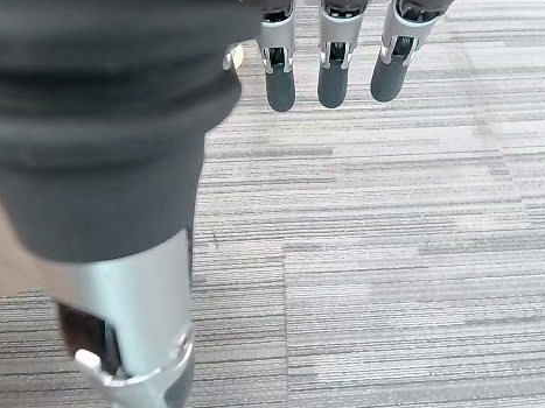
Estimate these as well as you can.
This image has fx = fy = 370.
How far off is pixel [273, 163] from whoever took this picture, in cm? About 62.1 centimetres.
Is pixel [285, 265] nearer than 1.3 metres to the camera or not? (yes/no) yes
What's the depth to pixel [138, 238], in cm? Roughly 5.9 centimetres.
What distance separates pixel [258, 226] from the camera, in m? Roughly 0.562 metres.
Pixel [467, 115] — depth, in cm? Roughly 67.4 centimetres.
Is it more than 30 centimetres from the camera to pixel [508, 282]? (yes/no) yes
